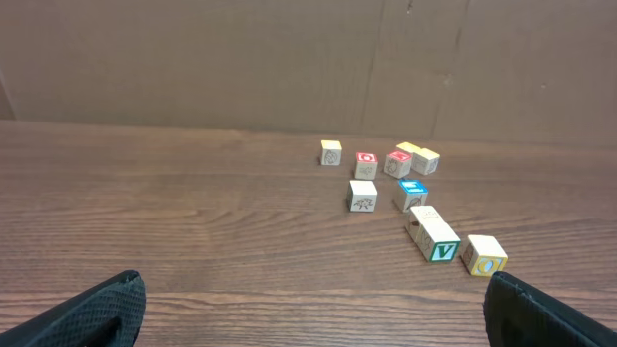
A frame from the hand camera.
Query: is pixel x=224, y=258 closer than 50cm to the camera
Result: yes
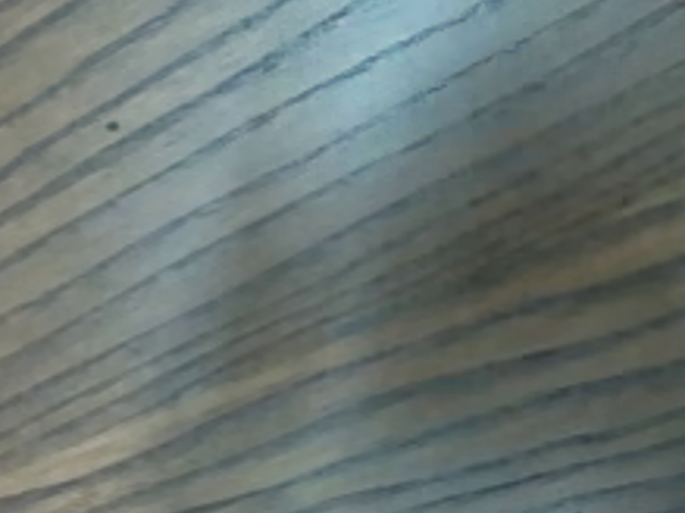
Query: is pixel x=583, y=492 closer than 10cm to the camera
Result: no
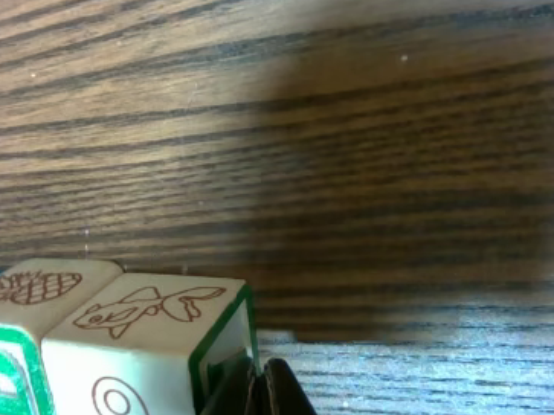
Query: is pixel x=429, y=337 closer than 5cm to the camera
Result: no
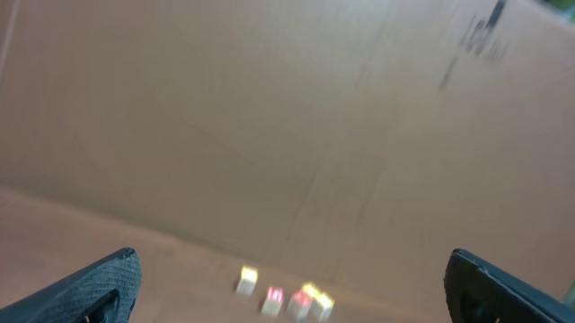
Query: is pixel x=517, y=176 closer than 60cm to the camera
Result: no
